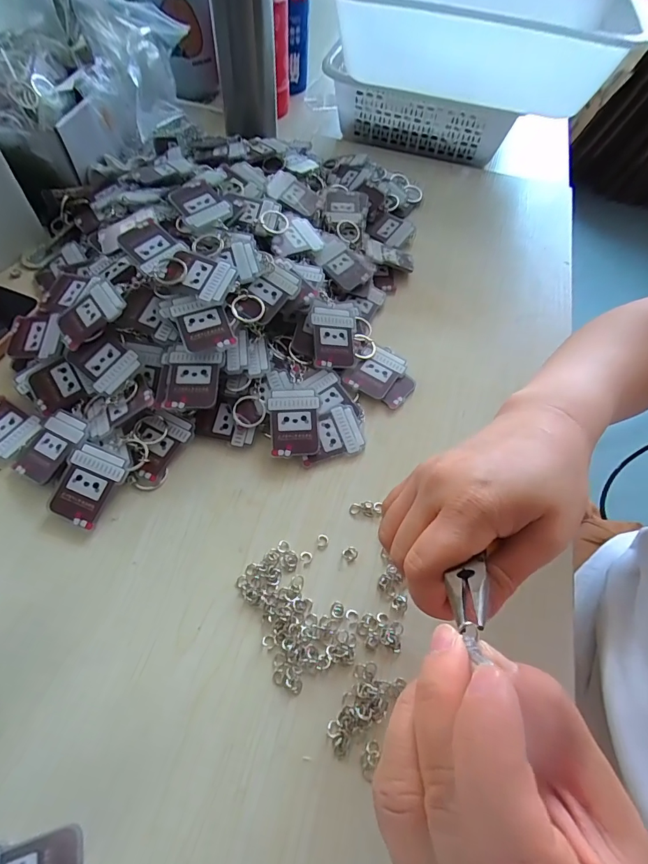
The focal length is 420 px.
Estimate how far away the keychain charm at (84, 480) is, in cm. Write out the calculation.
Endpoints: (118, 445), (75, 525)
Physical size ≈ 6.2 cm
Size in the image = √((118 - 75)² + (525 - 445)²) = 91 px
Distance = focal length · physical size / size in the image = 420 · 6.2 / 91 = 28.6 cm
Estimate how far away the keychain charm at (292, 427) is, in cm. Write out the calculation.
Endpoints: (292, 389), (292, 456)
Physical size ≈ 5.1 cm
Size in the image = 456 - 389 = 67 px
Distance = focal length · physical size / size in the image = 420 · 5.1 / 67 = 32.0 cm
